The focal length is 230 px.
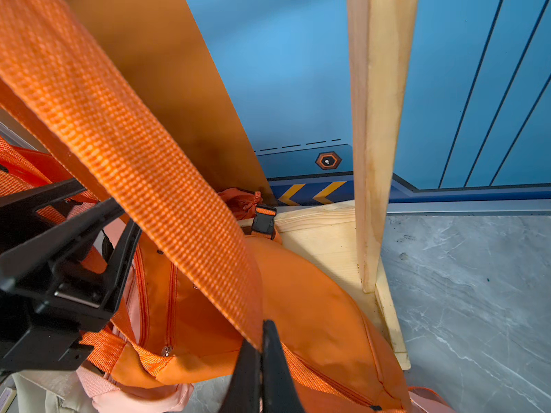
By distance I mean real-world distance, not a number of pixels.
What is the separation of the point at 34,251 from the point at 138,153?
0.311 feet

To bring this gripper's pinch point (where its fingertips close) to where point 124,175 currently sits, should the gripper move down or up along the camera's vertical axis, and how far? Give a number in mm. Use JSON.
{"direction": "up", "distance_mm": 57}

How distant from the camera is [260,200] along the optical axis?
1.691 ft

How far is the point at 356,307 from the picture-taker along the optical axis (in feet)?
1.136

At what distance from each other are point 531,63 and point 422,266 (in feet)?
0.905

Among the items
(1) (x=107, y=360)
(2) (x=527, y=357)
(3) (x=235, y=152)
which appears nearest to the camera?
(1) (x=107, y=360)

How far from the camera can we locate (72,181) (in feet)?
0.508

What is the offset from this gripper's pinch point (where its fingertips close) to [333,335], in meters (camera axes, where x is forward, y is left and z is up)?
(0.212, -0.079, -0.106)

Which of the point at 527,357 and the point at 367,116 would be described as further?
the point at 527,357

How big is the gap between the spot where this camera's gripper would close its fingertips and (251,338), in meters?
0.020

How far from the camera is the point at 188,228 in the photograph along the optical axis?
7.2 cm

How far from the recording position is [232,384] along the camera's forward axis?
64 mm

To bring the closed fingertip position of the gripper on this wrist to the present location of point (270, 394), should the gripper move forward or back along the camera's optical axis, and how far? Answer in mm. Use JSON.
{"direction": "back", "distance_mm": 35}

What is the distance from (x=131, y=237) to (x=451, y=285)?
437 millimetres

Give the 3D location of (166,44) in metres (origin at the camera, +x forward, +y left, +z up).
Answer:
(0.313, 0.154, 0.214)

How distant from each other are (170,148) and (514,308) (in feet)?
1.536

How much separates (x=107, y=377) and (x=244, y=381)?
26.6 cm

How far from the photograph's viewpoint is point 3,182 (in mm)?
199

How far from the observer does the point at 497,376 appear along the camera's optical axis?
12.08 inches

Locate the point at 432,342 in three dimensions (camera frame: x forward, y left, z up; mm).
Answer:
(341, -217, -177)

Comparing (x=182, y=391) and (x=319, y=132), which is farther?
(x=319, y=132)

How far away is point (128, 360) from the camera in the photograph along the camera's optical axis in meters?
0.223

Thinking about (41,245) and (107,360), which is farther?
(107,360)

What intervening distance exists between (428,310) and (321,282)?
0.161 metres

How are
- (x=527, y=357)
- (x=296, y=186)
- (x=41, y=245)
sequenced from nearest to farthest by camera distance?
(x=41, y=245) < (x=527, y=357) < (x=296, y=186)

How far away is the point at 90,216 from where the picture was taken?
0.124 m

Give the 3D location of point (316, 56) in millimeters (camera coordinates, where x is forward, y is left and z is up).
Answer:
(302, -53, 183)
